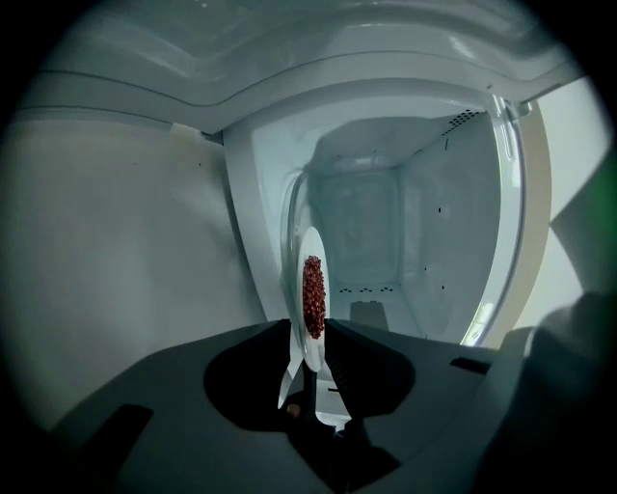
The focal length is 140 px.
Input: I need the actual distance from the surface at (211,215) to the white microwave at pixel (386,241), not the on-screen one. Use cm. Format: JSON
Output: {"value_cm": 33.6}
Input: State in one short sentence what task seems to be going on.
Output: A gripper seems to be moving a plate of small red items into or out of a microwave.
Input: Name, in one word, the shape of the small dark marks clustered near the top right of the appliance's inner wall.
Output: Dots
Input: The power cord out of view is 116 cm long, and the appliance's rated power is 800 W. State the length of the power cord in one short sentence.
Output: The power cord is 116 cm long.
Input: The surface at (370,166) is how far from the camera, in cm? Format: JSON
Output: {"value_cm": 26.4}
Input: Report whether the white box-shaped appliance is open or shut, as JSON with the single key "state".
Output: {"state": "open"}
